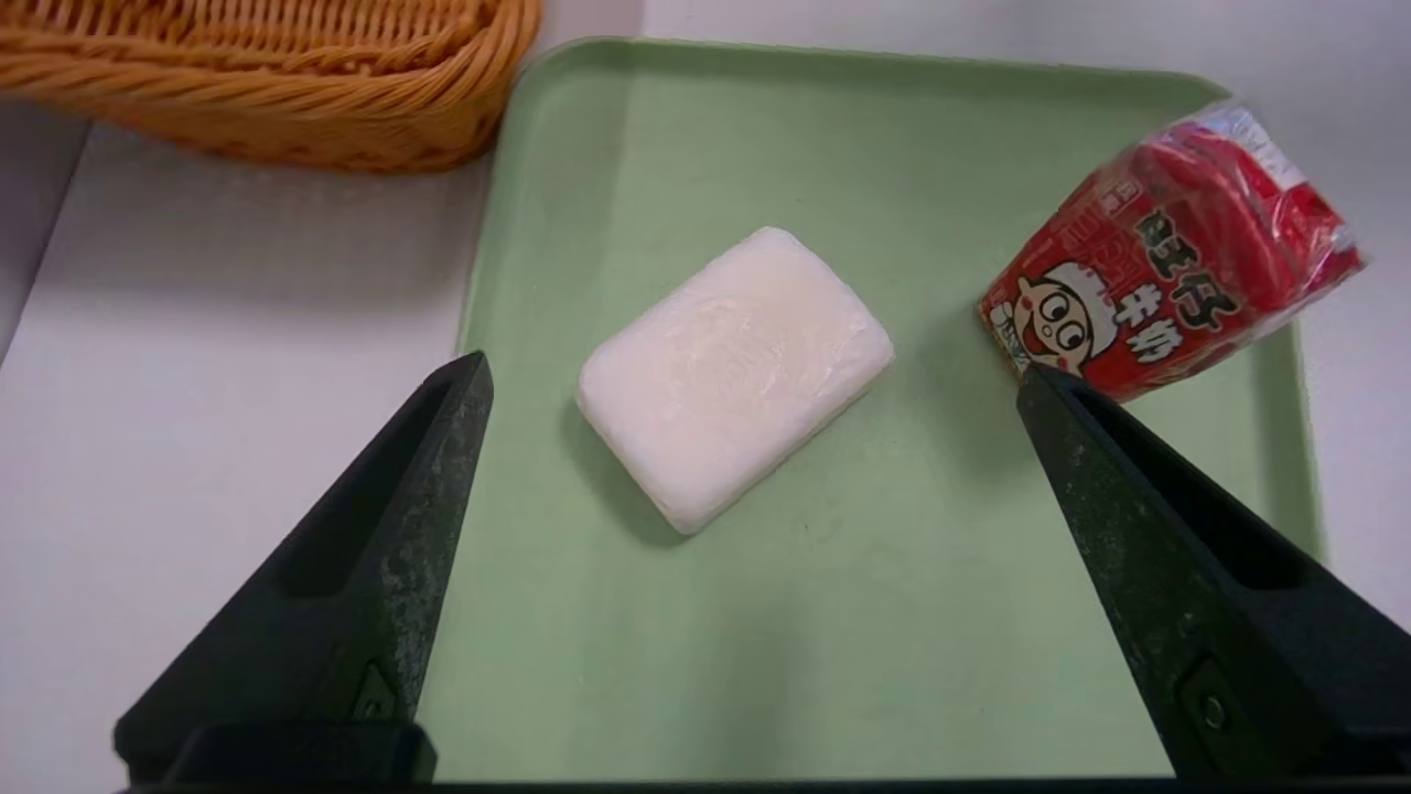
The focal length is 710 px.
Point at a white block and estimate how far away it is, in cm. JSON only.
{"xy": [734, 373], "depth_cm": 20.9}
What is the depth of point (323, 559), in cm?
7.9
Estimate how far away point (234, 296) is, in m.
0.254
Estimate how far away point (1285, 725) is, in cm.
6.7
